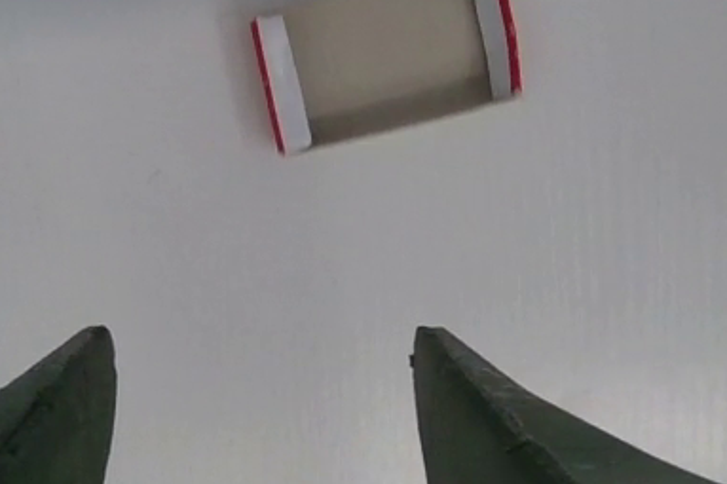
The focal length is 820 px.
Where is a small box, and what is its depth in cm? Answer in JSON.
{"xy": [388, 55], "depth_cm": 22.7}
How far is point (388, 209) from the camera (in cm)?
23.9
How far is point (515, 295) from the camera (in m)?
0.25
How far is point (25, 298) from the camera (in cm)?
24.3
